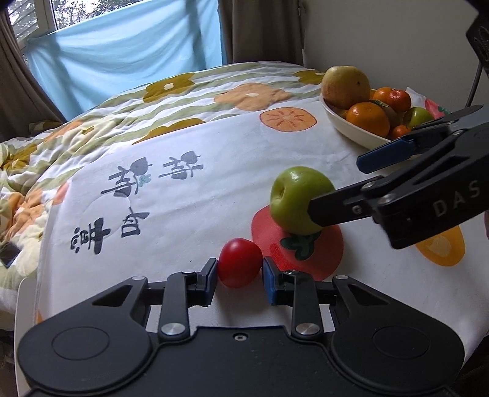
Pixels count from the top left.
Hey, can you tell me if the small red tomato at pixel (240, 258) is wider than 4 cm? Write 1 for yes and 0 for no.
0
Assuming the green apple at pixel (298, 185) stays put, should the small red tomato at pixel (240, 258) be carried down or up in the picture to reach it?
up
